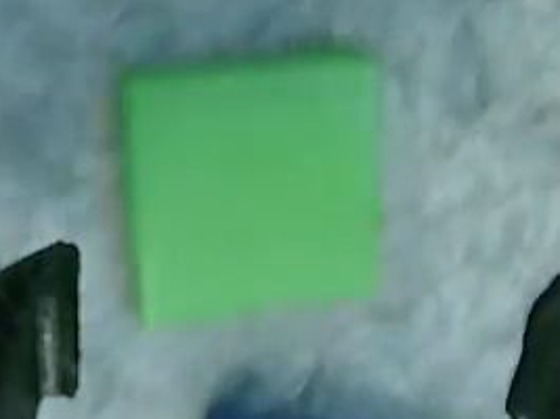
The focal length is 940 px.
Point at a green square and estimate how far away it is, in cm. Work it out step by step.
Location: (252, 158)
Opposite edges: (126, 199), (379, 174)
Size in pixels = √((379 - 126)² + (199 - 174)²) = 254 px
Real size ≈ 3.6 cm
Depth = focal length × real size / size in pixels = 940 × 3.6 / 254 = 13.3 cm
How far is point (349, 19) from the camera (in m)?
0.14
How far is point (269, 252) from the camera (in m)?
0.13
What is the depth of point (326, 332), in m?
0.15
